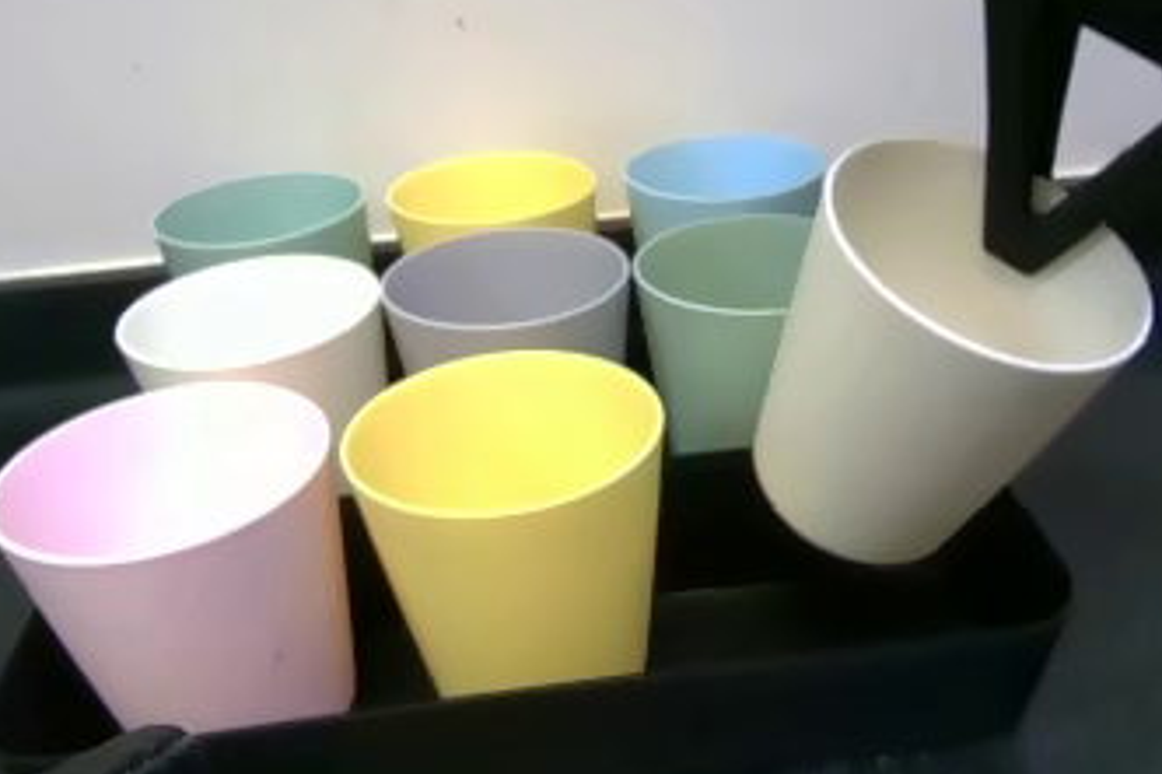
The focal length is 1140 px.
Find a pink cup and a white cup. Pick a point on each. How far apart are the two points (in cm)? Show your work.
Pink cup: at (183, 551), depth ≈ 23.1 cm
White cup: at (932, 358), depth ≈ 22.4 cm
Offset in the image plane ≈ 15.6 cm
Depth offset = 23.1 - 22.4 = 0.7 cm
Distance = √(offset in the image plane² + depth offset²) = √(15.6² + 0.7²) = 15.6 cm
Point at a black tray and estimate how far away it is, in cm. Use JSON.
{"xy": [649, 726], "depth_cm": 26.7}
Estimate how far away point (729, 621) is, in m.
0.330
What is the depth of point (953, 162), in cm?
26.6
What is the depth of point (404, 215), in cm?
37.7
